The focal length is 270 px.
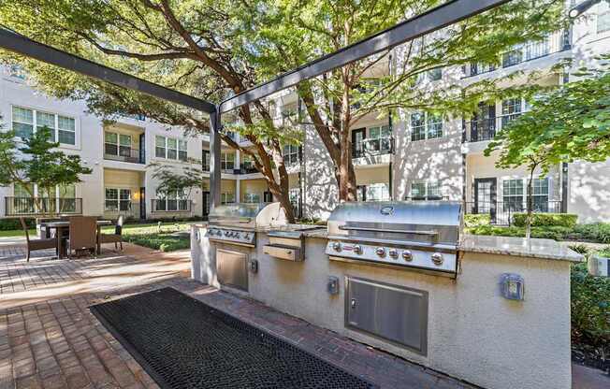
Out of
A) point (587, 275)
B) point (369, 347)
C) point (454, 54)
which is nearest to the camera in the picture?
point (369, 347)

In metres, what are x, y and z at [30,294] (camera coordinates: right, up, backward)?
(-4.67, -1.69, -4.64)

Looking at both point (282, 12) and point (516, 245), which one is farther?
point (282, 12)

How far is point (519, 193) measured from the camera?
12070 millimetres

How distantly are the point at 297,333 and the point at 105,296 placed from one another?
3448 mm

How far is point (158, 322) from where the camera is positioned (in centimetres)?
358

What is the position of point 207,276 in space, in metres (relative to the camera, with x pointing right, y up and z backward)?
(-1.85, -1.55, -5.17)

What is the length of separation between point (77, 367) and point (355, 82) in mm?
7949

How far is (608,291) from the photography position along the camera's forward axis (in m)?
3.14

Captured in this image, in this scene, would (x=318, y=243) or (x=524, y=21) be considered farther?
(x=524, y=21)

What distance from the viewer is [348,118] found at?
24.8ft

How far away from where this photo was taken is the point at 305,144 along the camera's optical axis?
17516 millimetres

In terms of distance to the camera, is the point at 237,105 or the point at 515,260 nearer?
the point at 515,260

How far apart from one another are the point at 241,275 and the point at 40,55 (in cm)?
418

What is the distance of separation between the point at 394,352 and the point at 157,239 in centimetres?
1001

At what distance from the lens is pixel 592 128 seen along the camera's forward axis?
3.16 meters

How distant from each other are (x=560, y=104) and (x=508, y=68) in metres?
10.5

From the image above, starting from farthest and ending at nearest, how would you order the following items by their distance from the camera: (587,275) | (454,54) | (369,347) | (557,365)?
(454,54) → (587,275) → (369,347) → (557,365)

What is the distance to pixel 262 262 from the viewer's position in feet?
13.6

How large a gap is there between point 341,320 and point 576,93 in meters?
4.55

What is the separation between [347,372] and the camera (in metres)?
2.52

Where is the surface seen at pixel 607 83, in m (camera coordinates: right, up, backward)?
(3.96, 1.45, -3.57)

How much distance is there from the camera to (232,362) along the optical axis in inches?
106
